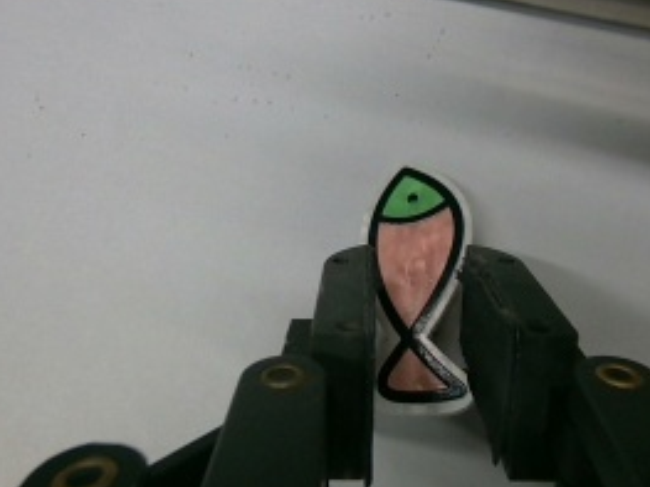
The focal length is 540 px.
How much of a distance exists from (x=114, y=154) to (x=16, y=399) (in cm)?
6.5

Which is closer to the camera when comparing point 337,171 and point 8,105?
point 337,171

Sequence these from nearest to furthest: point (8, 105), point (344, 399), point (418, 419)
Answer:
1. point (344, 399)
2. point (418, 419)
3. point (8, 105)

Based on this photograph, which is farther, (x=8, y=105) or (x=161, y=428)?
(x=8, y=105)

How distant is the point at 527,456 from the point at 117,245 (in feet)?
0.356

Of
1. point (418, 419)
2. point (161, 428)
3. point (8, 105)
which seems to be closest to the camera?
point (418, 419)

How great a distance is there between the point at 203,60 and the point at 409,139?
63mm

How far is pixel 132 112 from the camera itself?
0.498ft

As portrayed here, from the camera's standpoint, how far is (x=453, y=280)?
9.4 centimetres

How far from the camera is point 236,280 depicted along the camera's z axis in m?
0.126

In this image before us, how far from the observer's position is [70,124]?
15.6 cm

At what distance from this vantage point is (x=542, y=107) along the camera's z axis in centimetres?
12.0

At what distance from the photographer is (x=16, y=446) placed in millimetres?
127

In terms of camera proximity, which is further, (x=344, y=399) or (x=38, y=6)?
(x=38, y=6)

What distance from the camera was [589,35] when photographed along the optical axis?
0.123m

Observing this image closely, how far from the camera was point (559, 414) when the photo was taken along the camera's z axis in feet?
0.218

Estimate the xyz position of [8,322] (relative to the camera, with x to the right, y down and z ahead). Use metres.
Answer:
(-0.078, 0.020, 0.139)

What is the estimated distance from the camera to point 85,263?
13.9 cm

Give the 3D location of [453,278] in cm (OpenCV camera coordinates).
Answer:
(2.3, 0.6, 9.4)

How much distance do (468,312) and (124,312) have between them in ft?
0.275

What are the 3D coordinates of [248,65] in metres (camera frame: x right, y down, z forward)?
(-0.020, -0.047, 0.147)

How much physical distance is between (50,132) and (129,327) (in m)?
0.065

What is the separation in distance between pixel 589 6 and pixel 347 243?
3.14 inches
